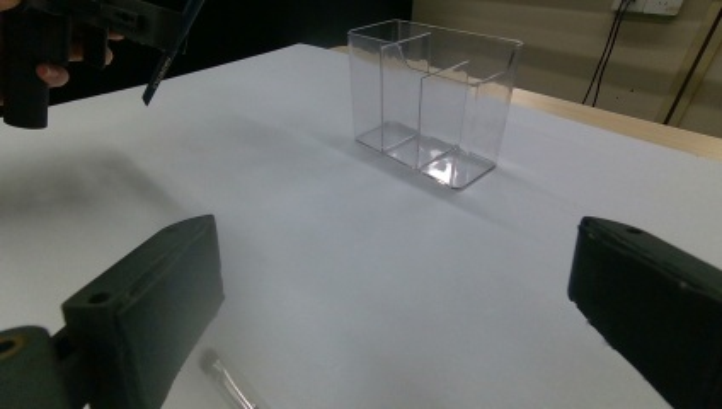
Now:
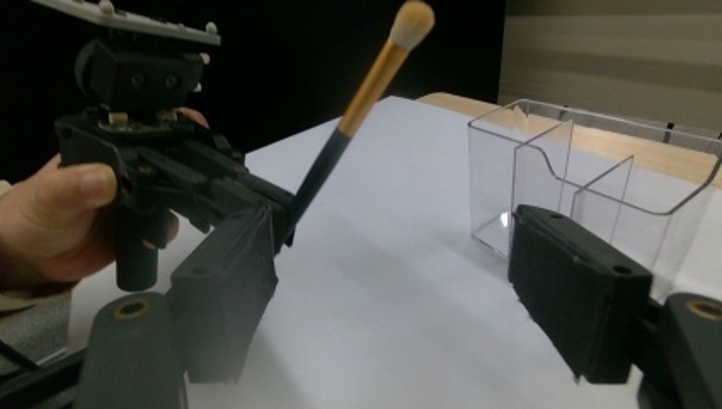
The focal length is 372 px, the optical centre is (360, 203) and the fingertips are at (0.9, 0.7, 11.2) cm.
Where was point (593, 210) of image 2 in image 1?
[434, 89]
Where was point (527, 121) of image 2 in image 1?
[399, 38]
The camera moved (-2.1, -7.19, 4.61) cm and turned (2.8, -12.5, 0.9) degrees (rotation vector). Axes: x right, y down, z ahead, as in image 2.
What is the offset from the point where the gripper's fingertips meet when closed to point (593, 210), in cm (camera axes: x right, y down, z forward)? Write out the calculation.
In image 1: (434, 89)
Lens distortion: small
Corrected for the turn = (434, 89) rotated by (-2.8, 12.5, -0.9) degrees = (520, 100)
Disparity in y = 100 - 210 = -110 px
Pixels from centre = 100 - 203 = -103 px
Depth = (focal length * move down - pixels from centre * move ahead) / disparity = (372 * (-7.19) - (-103) * 4.61) / (-110) = (-2674.68 - (-474.83)) / (-110) = -2199.85 / (-110) = 20.0 cm
Right of the camera ≈ 12.7 cm
Down from the camera ≈ 0.4 cm
From the fingertips = (right, down, depth) - fingertips = (12.7, 0.4, 20.0) - (0.9, 0.7, 11.2) = (11.8, -0.3, 8.8) cm
Between the fingers? no
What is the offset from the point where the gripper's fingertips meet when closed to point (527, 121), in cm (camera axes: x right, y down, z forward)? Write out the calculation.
In image 1: (399, 38)
Lens distortion: small
Corrected for the turn = (399, 38) rotated by (-2.8, 12.5, -0.9) degrees = (480, 51)
Disparity in y = 51 - 121 = -70 px
Pixels from centre = 51 - 203 = -152 px
Depth = (focal length * move down - pixels from centre * move ahead) / disparity = (372 * (-7.19) - (-152) * 4.61) / (-70) = (-2674.68 - (-700.72)) / (-70) = -1973.96 / (-70) = 28.2 cm
Right of the camera = (x - centre x) * depth / focal length = (527 - 360) * 28.2 / 372 = 12.7 cm
Down from the camera = (y - centre y) * depth / focal length = (121 - 203) * 28.2 / 372 = -6.2 cm
From the fingertips = (right, down, depth) - fingertips = (12.7, -6.2, 28.2) - (0.9, 0.7, 11.2) = (11.8, -6.9, 17.0) cm
Between the fingers? no
